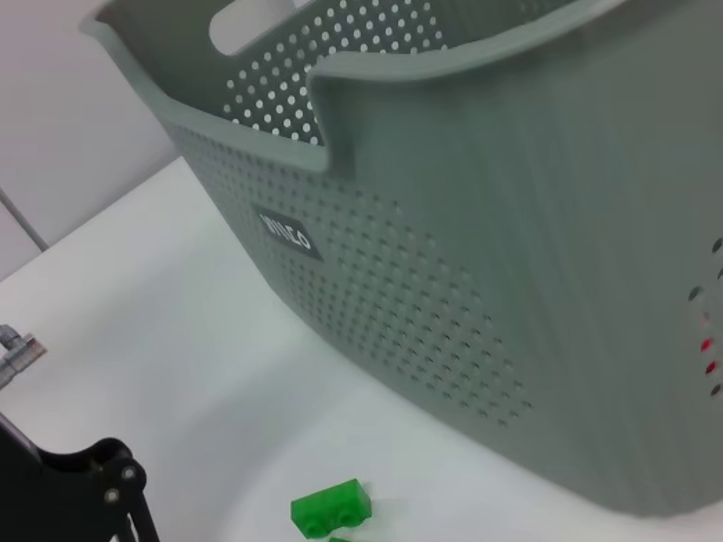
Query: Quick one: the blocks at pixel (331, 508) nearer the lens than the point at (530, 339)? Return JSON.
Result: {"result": false}
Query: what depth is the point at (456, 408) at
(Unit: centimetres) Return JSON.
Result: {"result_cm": 33.8}
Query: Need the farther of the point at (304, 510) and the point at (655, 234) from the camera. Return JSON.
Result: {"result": "point at (304, 510)"}
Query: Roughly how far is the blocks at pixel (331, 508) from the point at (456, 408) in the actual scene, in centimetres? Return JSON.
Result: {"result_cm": 7.2}
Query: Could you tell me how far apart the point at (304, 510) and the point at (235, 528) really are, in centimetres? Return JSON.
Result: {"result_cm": 4.8}
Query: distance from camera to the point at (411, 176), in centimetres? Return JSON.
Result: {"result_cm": 23.6}
